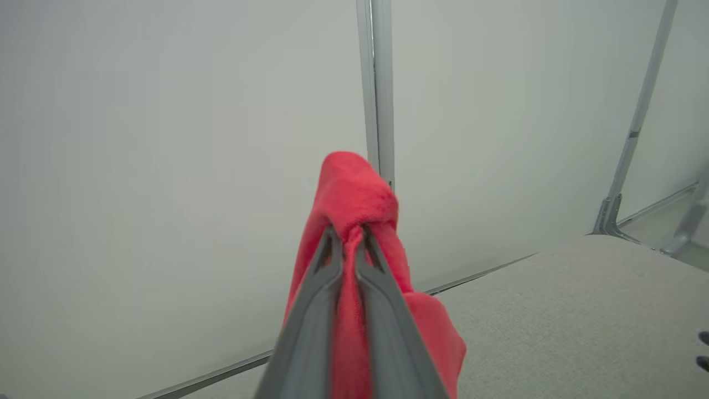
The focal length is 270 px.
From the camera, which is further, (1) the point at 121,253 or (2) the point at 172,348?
(2) the point at 172,348

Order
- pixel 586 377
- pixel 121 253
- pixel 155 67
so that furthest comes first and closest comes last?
1. pixel 121 253
2. pixel 155 67
3. pixel 586 377

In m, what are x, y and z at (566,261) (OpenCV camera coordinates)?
(0.467, 0.105, 0.588)

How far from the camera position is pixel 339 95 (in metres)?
0.519

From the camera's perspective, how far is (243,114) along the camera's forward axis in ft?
1.657

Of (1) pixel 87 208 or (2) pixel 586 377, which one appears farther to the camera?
(1) pixel 87 208

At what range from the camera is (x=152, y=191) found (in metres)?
0.497

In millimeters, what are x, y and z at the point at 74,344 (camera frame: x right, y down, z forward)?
(-592, 277, 542)

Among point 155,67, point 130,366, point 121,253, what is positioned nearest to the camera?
point 155,67

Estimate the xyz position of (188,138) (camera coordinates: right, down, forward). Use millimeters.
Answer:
(-302, -137, 490)

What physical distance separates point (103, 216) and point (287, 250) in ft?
1.165

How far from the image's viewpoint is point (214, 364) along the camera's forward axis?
710mm

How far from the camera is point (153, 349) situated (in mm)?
622

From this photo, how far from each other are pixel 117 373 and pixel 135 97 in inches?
24.60

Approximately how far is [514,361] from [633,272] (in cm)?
37.7

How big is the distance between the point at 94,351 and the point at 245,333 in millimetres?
317

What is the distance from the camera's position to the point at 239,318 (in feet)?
2.244

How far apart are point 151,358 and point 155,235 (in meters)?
0.334

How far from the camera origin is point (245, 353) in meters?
0.739

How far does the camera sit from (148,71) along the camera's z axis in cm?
42.9

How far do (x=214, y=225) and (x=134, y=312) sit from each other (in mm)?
259

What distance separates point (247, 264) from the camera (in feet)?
2.077

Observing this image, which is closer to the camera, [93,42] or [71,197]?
[93,42]
